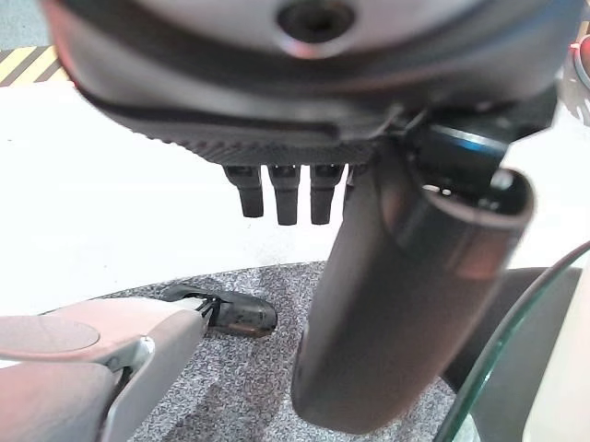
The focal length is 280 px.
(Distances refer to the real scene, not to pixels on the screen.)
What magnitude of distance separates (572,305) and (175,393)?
1.711 ft

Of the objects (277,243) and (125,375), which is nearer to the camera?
(125,375)

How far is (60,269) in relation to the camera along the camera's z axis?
47.1 cm

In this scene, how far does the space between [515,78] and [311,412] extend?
10.3 centimetres

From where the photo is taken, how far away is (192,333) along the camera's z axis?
0.320 m

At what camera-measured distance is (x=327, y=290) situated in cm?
7.4

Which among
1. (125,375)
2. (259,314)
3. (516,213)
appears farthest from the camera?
(259,314)

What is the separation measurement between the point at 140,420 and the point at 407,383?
0.196 m

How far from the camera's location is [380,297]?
61mm

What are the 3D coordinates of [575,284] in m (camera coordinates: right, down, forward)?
(0.186, 0.033, 0.193)

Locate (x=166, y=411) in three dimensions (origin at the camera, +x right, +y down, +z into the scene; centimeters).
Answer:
(-22.5, 28.0, 45.3)

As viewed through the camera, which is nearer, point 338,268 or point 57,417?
point 338,268

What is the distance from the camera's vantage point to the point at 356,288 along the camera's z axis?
6.3cm

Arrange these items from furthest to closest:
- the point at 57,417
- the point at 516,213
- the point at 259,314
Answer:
the point at 259,314 > the point at 57,417 > the point at 516,213

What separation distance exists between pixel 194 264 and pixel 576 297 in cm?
49.9

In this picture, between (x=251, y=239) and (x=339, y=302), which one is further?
(x=251, y=239)

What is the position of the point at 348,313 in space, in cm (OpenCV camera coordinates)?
(1.0, 1.8, 6.6)

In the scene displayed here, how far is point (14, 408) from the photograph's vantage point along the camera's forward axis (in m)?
0.116

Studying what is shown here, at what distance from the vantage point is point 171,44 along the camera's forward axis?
4.4 cm

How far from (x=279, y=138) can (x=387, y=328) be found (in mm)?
49

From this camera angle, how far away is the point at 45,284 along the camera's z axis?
461 mm

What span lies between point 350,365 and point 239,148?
0.063 metres

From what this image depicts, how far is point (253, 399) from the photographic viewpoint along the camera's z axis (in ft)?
1.572
